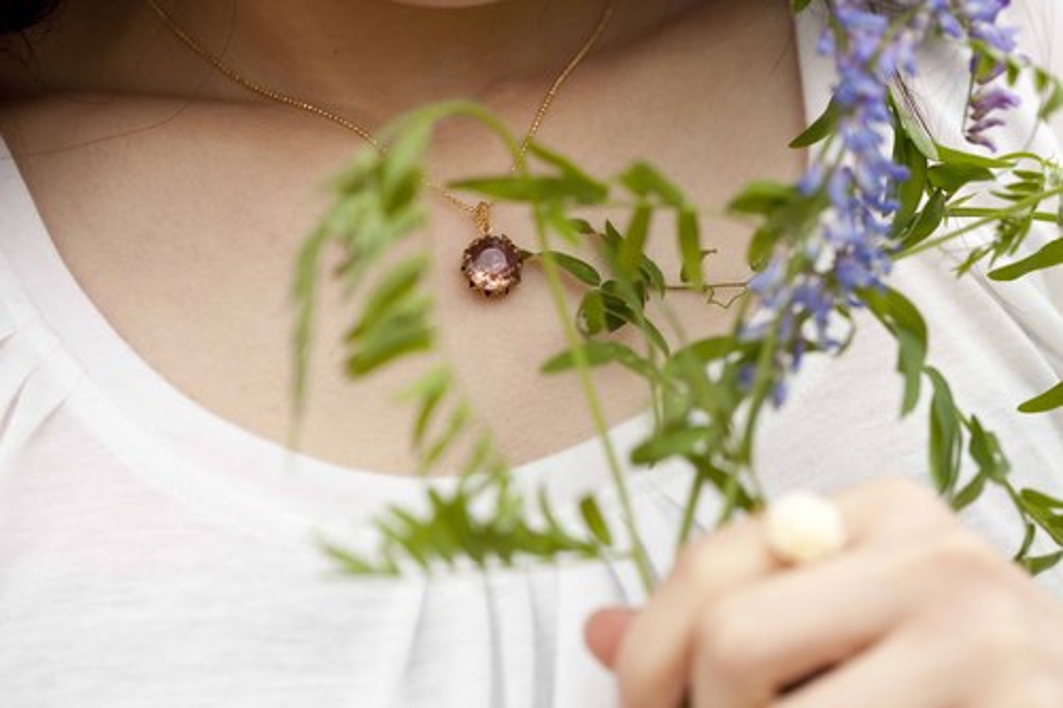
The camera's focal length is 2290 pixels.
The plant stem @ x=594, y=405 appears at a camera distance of 15in.
